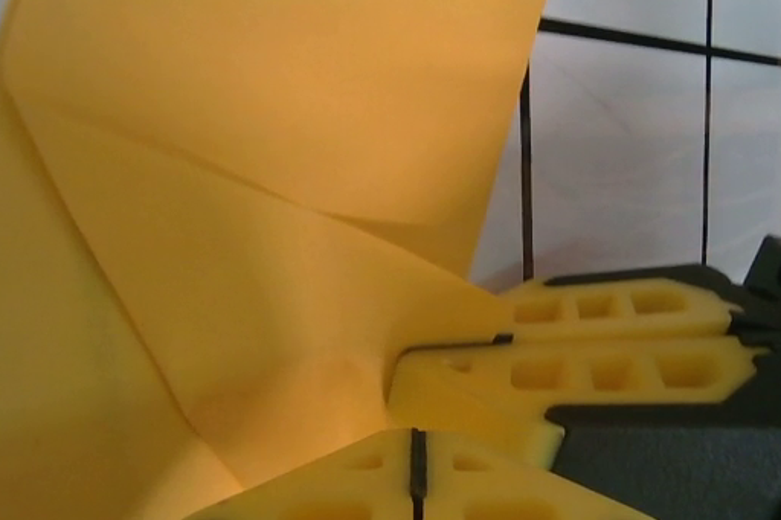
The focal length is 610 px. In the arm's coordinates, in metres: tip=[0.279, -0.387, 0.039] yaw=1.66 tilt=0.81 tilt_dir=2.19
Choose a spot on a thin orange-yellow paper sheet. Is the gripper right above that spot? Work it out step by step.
Thin orange-yellow paper sheet: pixel (224, 171)
Going straight down, the gripper lands at: (319, 410)
Gap right in the image ≈ -0.017 m
Gap up in the image ≈ 0.045 m
Image right, in the arm's axes = (cos(yaw), sin(yaw)) = (cos(1.66), sin(1.66)) = (-0.089, 0.996)
Image up, in the arm's axes = (-sin(yaw), cos(yaw)) = (-0.996, -0.089)
Move = gap right · image right + gap up · image up = -0.017 · (-0.089, 0.996) + 0.045 · (-0.996, -0.089) = (-0.043, -0.021) m
Target = tip + move = (0.279, -0.387) + (-0.043, -0.021) = (0.236, -0.408) m
Distance to move = √((-0.043)² + (-0.021)²) = 0.048 m
Lined up (within 0.02 m)? 0.048 ≥ 0.02, so no
